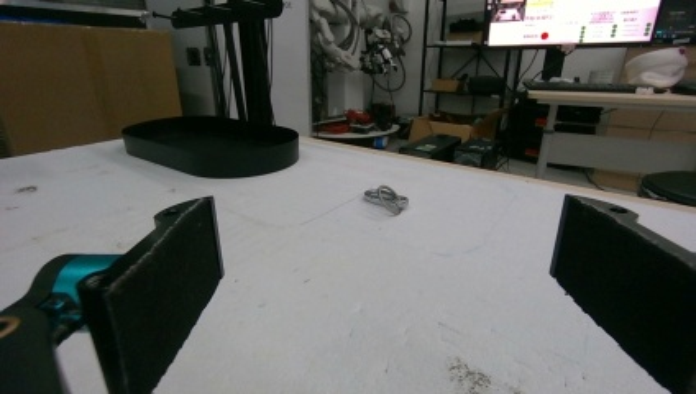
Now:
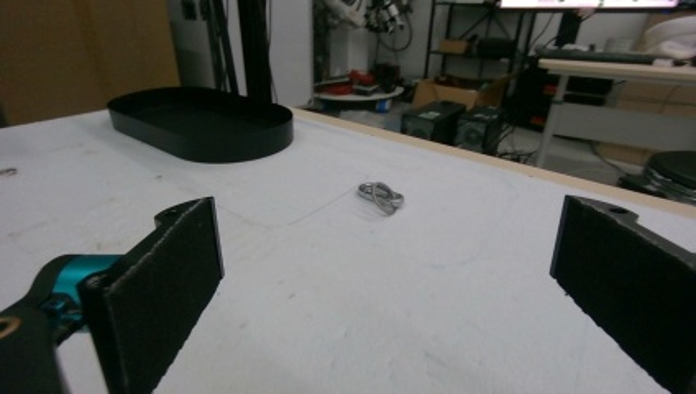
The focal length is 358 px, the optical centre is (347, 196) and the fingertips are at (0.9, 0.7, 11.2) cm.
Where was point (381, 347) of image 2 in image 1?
[396, 319]
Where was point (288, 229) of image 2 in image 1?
[299, 228]
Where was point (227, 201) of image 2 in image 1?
[239, 207]
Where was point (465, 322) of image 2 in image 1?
[474, 298]
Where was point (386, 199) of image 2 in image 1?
[392, 201]
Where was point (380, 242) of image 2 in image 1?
[388, 236]
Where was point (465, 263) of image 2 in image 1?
[471, 251]
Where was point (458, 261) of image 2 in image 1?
[464, 250]
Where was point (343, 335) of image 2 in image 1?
[359, 311]
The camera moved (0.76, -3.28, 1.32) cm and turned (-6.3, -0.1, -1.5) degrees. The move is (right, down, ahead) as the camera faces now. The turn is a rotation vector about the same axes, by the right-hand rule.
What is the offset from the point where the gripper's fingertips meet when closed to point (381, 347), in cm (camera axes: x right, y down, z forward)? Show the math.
Match in image 1: (396, 319)
Lens distortion: small
Corrected for the turn = (396, 319) rotated by (6.3, 0.1, 1.5) degrees = (392, 278)
Parallax in y = 278 − 347 = -69 px
Pixels from centre = 278 − 196 = 82 px
Depth = (focal length × move down − pixels from centre × move ahead) ÷ parallax = (358 × (-3.28) − 82 × 1.32) ÷ (-69) = (-1174.24 − 108.24) ÷ (-69) = -1282.48 ÷ (-69) = 18.6 cm
Right of the camera = (x − centre x) × depth ÷ focal length = (381 − 347) × 18.6 ÷ 358 = 1.8 cm
Down from the camera = (y − centre y) × depth ÷ focal length = (347 − 196) × 18.6 ÷ 358 = 7.8 cm
From the fingertips = (right, down, depth) − fingertips = (1.8, 7.8, 18.6) − (0.9, 0.7, 11.2) = (0.9, 7.1, 7.4) cm
If I closed now, would that point be between the fingertips? no
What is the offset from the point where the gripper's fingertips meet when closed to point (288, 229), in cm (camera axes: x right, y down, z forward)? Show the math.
Match in image 1: (299, 228)
Lens distortion: small
Corrected for the turn = (299, 228) rotated by (6.3, 0.1, 1.5) degrees = (300, 187)
Parallax in y = 187 − 229 = -42 px
Pixels from centre = 187 − 196 = -9 px
Depth = (focal length × move down − pixels from centre × move ahead) ÷ parallax = (358 × (-3.28) − (-9) × 1.32) ÷ (-42) = (-1174.24 − (-11.88)) ÷ (-42) = -1162.36 ÷ (-42) = 27.7 cm
Right of the camera = (x − centre x) × depth ÷ focal length = (288 − 347) × 27.7 ÷ 358 = -4.6 cm
Down from the camera = (y − centre y) × depth ÷ focal length = (229 − 196) × 27.7 ÷ 358 = 2.6 cm
From the fingertips = (right, down, depth) − fingertips = (-4.6, 2.6, 27.7) − (0.9, 0.7, 11.2) = (-5.5, 1.9, 16.5) cm
If I closed now, would that point be between the fingertips? no
